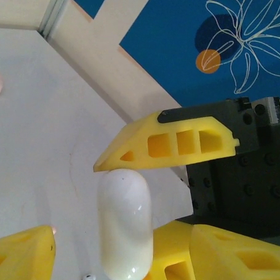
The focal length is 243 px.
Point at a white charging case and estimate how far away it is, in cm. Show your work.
Pixel: (124, 228)
Edges: (99, 228), (152, 226)
Apparent span = √((152 − 99)² + (228 − 226)²) = 53 px
True span ≈ 2.2 cm
Depth = focal length × true span ÷ apparent span = 243 × 2.2 ÷ 53 = 10.1 cm
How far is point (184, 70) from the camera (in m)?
0.66
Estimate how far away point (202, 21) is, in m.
0.60
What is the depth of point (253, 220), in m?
0.13
